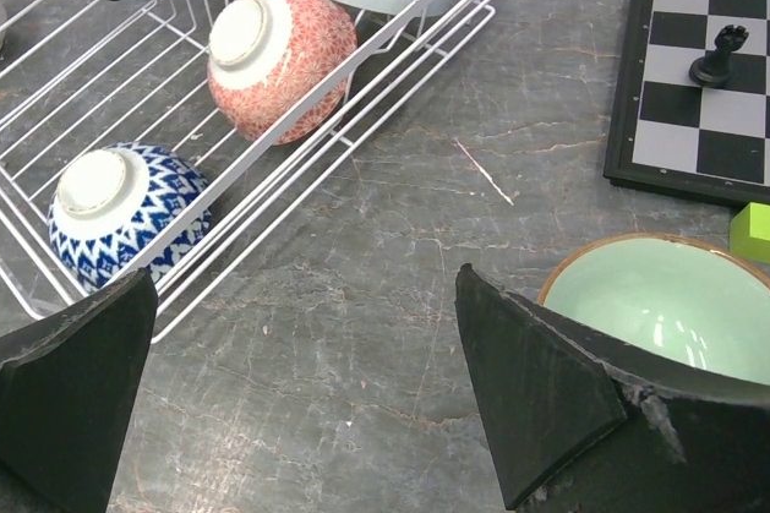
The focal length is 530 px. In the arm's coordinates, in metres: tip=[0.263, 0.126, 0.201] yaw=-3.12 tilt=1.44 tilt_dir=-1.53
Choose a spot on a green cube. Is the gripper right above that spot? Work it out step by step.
Green cube: pixel (766, 232)
Spot straight below the gripper: (365, 415)
Error right in the image ≈ 0.234 m
Error up in the image ≈ 0.085 m
Image right, in the arm's axes = (cos(yaw), sin(yaw)) = (cos(-3.12), sin(-3.12)) = (-1.000, -0.022)
Image up, in the arm's axes = (-sin(yaw), cos(yaw)) = (0.022, -1.000)
Move = error right * image right + error up * image up = 0.234 * (-1.000, -0.022) + 0.085 * (0.022, -1.000) = (-0.232, -0.090) m
New position = tip + move = (0.263, 0.126) + (-0.232, -0.090) = (0.031, 0.036) m
Distance to move = sqrt((-0.232)^2 + (-0.090)^2) = 0.249 m
Lined up (within 0.02 m)? 0.249 >= 0.02, so no
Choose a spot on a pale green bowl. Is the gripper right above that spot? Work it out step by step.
Pale green bowl: pixel (681, 311)
Spot straight below the gripper: (365, 415)
Error right in the image ≈ 0.167 m
Error up in the image ≈ 0.036 m
Image right, in the arm's axes = (cos(yaw), sin(yaw)) = (cos(-3.12), sin(-3.12)) = (-1.000, -0.022)
Image up, in the arm's axes = (-sin(yaw), cos(yaw)) = (0.022, -1.000)
Move = error right * image right + error up * image up = 0.167 * (-1.000, -0.022) + 0.036 * (0.022, -1.000) = (-0.166, -0.040) m
New position = tip + move = (0.263, 0.126) + (-0.166, -0.040) = (0.097, 0.086) m
Distance to move = sqrt((-0.166)^2 + (-0.040)^2) = 0.171 m
Lined up (within 0.02 m)? 0.171 >= 0.02, so no
